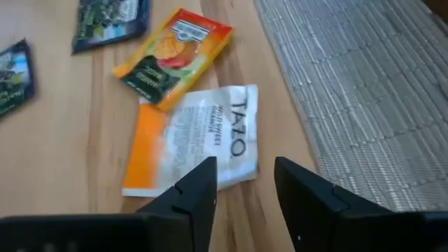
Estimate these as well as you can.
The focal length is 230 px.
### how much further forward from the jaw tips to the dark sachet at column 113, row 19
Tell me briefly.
Approx. 4.6 inches.

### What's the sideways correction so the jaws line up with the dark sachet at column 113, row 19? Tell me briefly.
It's 4.3 inches left.

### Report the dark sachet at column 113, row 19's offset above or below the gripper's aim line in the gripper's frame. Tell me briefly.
2.9 inches up relative to the gripper axis.

